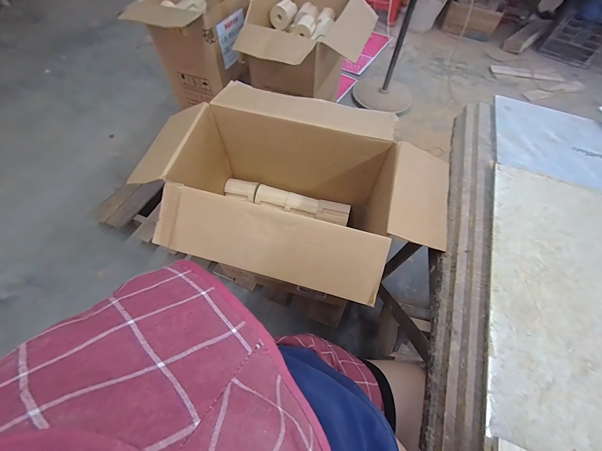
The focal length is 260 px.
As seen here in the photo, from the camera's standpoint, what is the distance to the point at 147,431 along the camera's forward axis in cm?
9.3

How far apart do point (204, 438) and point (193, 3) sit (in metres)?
1.38

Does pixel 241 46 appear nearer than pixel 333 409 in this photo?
No

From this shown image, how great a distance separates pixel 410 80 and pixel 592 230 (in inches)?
66.34

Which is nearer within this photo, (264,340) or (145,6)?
(264,340)

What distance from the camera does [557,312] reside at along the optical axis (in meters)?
0.40

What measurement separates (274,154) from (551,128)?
69.5cm

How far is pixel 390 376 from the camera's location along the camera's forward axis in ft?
1.65

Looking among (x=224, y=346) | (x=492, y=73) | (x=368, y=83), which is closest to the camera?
(x=224, y=346)

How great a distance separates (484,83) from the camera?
1822 mm

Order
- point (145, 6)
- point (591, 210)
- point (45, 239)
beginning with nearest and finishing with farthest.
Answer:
point (591, 210) → point (145, 6) → point (45, 239)

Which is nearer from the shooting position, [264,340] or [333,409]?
[264,340]

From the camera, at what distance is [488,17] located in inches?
77.64

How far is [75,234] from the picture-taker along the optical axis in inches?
46.61

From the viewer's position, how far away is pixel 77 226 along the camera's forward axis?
3.851ft

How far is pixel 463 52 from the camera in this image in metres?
1.97

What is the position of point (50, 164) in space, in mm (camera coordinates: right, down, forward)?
(-1190, -290, 1245)

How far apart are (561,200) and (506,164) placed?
4.67 inches

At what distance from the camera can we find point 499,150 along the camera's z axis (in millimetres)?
583

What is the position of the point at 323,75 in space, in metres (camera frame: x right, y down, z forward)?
(0.080, -0.536, 0.935)

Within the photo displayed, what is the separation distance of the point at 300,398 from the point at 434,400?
32.5 cm

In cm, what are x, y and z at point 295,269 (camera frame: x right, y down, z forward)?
(-1.1, 8.3, 49.7)

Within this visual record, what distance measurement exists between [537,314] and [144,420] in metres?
0.52
